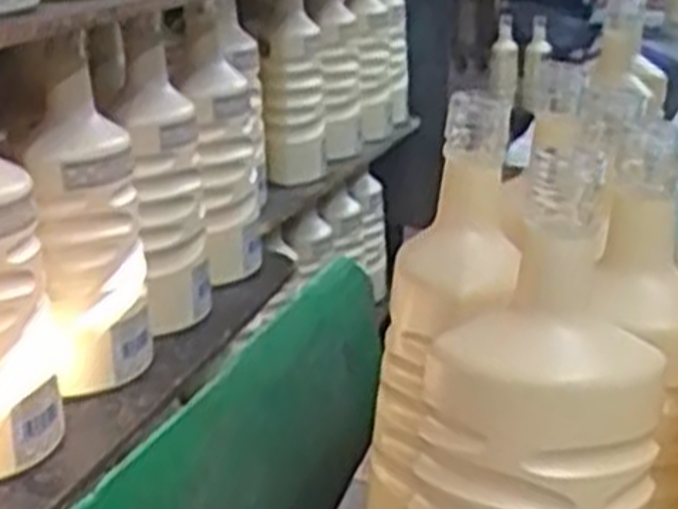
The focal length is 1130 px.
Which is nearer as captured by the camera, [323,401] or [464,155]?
[464,155]

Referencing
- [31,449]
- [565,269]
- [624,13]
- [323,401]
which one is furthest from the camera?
[323,401]

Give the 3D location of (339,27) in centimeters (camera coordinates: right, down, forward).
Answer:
(0.0, -23.1, 114.6)

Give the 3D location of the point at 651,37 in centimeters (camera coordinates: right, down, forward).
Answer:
(39.4, -27.3, 142.3)

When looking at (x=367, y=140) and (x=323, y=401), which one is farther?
(x=367, y=140)

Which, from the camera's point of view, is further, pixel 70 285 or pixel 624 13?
pixel 624 13

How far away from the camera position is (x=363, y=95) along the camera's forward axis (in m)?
1.218

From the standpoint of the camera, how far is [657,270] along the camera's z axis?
1.651 ft

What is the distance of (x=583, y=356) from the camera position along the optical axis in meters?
0.460

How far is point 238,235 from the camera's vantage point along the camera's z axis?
919 millimetres

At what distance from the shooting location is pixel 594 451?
0.465 meters

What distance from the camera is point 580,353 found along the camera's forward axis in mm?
458

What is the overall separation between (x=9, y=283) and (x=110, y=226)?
11.4cm

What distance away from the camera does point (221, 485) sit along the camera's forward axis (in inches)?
31.48

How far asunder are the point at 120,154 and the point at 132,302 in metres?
0.099

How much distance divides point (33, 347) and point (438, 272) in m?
0.260

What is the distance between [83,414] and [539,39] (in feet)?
3.908

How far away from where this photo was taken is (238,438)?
0.820 m

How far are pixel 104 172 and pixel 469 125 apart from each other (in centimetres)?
28.2

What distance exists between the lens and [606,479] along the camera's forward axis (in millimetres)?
470

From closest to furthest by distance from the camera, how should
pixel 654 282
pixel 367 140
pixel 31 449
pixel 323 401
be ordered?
pixel 654 282
pixel 31 449
pixel 323 401
pixel 367 140

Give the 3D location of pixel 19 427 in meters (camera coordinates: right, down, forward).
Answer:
(-0.184, 0.100, 0.648)

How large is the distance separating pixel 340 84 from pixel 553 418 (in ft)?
2.506
